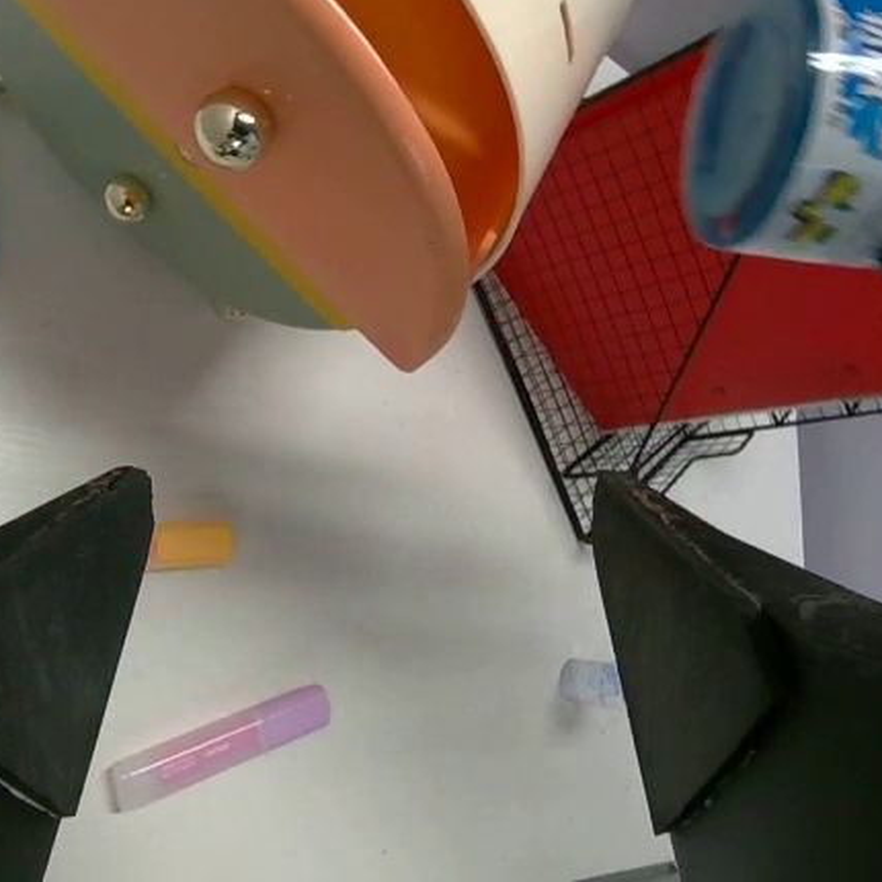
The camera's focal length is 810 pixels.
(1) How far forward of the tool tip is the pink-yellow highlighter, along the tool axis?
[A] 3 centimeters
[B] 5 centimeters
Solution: A
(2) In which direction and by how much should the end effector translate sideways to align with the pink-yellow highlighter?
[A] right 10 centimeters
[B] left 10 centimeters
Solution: B
